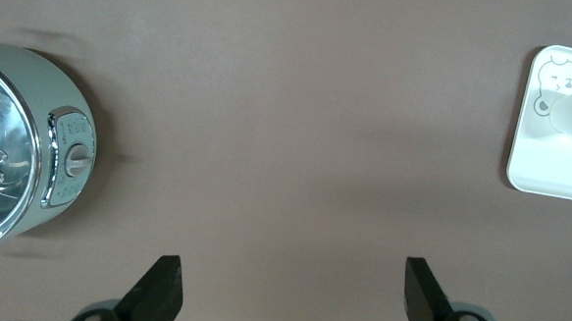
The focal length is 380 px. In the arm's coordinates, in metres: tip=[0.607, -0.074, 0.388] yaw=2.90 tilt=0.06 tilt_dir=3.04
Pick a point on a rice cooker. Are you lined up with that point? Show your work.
Rice cooker: at (46, 120)
Spot straight below the gripper: (293, 155)
Gap right in the image ≈ -0.273 m
Gap up in the image ≈ 0.063 m
Image right, in the arm's axes = (cos(yaw), sin(yaw)) = (cos(2.90), sin(2.90)) = (-0.971, 0.239)
Image up, in the arm's axes = (-sin(yaw), cos(yaw)) = (-0.239, -0.971)
Move = gap right × image right + gap up × image up = -0.273 × (-0.971, 0.239) + 0.063 × (-0.239, -0.971) = (0.250, -0.126) m
New position = tip + move = (0.607, -0.074) + (0.250, -0.126) = (0.857, -0.200) m
Distance to move = √(0.250² + (-0.126)²) = 0.280 m
Lined up (within 0.02 m)? 0.280 ≥ 0.02, so no
